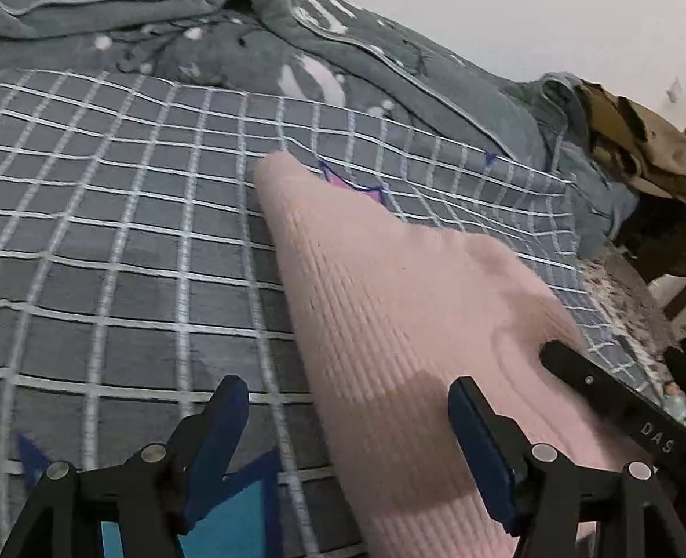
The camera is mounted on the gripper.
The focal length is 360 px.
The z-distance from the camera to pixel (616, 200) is 22.4 inches.
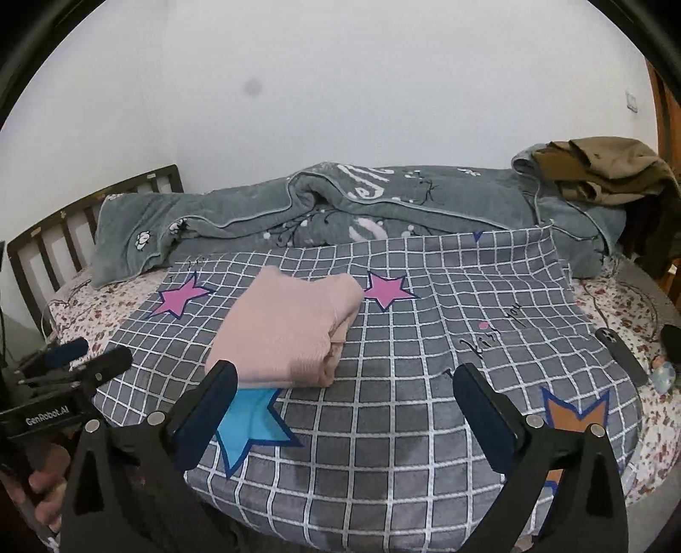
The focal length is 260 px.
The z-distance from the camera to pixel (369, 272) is 21.9 inches.
